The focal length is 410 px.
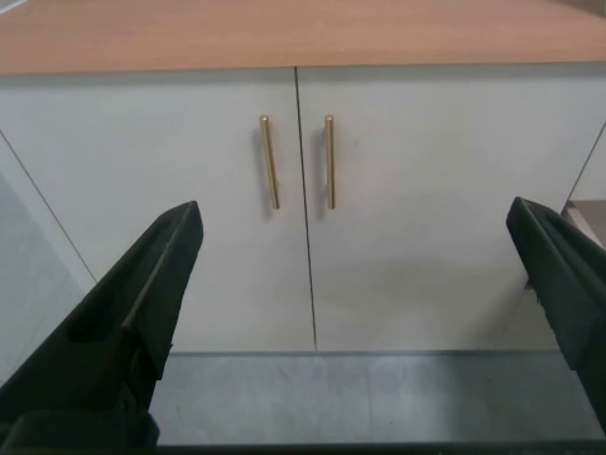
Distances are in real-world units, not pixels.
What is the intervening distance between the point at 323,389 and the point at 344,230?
19.36 inches

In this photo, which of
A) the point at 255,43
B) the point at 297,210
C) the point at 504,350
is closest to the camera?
the point at 255,43

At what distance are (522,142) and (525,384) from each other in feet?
2.242

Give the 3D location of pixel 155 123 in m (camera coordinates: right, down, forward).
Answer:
(-0.190, -0.135, 0.543)

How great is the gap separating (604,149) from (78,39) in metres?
0.722

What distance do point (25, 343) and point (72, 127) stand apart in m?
0.363

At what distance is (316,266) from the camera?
741 millimetres

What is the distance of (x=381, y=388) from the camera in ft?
3.184

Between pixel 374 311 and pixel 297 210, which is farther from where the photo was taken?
pixel 374 311

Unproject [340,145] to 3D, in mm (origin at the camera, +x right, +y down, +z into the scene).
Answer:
(52, -111, 561)

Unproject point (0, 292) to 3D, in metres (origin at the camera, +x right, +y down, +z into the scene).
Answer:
(-0.442, 0.095, 0.620)

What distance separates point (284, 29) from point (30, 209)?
476 mm

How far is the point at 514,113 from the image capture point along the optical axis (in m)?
0.520

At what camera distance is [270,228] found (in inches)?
26.61

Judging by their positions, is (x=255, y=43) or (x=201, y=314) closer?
(x=255, y=43)

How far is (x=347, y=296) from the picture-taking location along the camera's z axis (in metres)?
0.805

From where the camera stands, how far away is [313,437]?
2.948 feet

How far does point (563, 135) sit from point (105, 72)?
1.961 feet

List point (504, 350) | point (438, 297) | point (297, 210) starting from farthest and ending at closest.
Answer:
1. point (504, 350)
2. point (438, 297)
3. point (297, 210)

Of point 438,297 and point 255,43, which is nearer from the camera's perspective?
point 255,43

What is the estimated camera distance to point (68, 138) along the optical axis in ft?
1.852

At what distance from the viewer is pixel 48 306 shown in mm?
718

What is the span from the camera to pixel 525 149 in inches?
22.02
